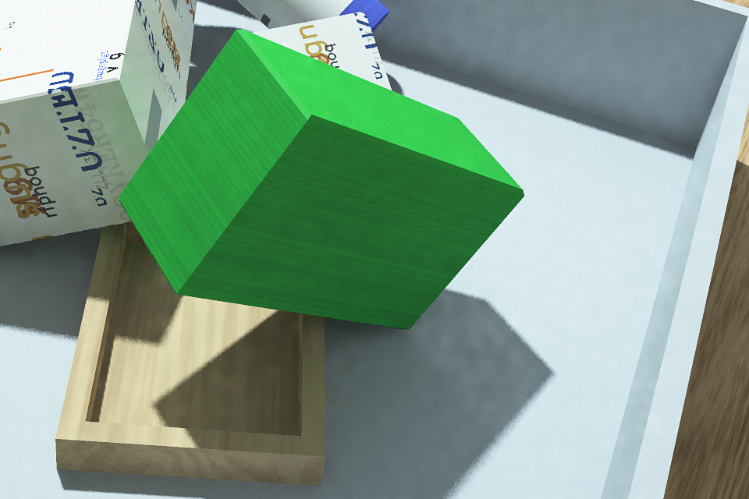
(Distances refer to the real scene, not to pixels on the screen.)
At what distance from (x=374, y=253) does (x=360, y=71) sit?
14.0 cm

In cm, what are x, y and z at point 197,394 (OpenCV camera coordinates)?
(-6.0, 4.9, 39.4)

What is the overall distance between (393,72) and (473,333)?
0.187 m

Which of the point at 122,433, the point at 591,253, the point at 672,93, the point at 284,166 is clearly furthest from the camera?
the point at 672,93

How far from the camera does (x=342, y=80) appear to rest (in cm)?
37.3

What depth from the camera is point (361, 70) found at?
50.5cm

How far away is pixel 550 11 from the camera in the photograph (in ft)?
1.824

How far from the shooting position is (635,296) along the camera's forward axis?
0.473 m

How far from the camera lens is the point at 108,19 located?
419mm

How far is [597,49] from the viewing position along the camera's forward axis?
22.00 inches

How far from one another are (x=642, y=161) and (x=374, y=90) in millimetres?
207

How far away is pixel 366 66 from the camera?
50.6 cm

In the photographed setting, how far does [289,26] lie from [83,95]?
13.7 cm

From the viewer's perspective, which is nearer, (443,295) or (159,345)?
(159,345)

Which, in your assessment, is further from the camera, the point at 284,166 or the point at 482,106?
the point at 482,106

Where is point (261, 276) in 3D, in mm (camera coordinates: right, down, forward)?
(-35, 8, 364)

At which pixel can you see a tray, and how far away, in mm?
[189, 380], 398 mm

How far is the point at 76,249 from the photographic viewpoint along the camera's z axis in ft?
1.460
